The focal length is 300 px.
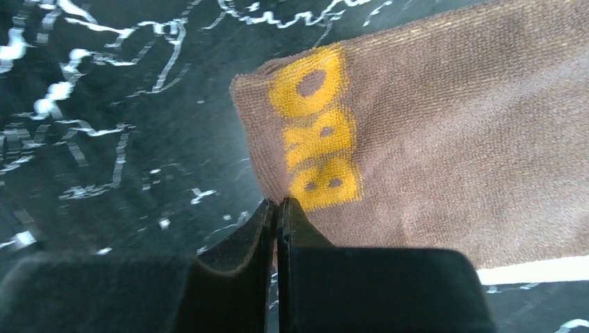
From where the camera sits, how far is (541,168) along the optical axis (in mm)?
128

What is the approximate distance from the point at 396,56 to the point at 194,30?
0.10 metres

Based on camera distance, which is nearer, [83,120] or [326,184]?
[326,184]

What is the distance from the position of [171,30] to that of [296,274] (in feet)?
0.50

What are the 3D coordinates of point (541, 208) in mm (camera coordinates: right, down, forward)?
(110, 17, 132)

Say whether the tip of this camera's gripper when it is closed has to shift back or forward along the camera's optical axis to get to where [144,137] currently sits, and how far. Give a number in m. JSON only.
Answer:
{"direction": "forward", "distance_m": 0.023}

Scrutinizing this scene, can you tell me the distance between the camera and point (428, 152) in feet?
0.43

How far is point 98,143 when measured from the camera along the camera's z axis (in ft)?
0.59

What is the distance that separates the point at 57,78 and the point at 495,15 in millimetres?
222

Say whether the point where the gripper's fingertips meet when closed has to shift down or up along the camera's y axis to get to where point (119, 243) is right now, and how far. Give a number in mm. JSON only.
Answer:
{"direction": "down", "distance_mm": 33}

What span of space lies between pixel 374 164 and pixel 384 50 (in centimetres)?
4.8

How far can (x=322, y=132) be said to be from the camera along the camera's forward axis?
0.439ft

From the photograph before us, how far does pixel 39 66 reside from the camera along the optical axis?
170mm

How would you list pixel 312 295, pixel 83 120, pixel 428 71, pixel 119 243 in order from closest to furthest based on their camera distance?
pixel 312 295 → pixel 428 71 → pixel 83 120 → pixel 119 243

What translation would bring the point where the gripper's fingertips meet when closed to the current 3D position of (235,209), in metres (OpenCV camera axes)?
(-0.026, 0.006, 0.027)

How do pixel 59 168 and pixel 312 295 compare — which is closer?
pixel 312 295

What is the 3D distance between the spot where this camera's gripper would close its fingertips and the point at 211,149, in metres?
0.05

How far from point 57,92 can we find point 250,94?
0.13 meters

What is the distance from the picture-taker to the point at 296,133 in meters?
0.14

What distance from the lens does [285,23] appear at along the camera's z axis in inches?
5.56

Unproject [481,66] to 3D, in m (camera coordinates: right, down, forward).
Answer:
(0.074, -0.041, 0.118)

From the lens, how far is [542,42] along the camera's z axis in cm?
11.5

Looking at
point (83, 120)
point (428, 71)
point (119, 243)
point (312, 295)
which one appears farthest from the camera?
point (119, 243)

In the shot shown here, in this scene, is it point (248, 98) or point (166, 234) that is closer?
point (248, 98)

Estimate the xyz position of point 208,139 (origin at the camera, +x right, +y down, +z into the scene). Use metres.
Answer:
(-0.047, -0.017, 0.166)

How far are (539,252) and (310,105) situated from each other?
4.99 inches

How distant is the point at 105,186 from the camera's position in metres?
0.19
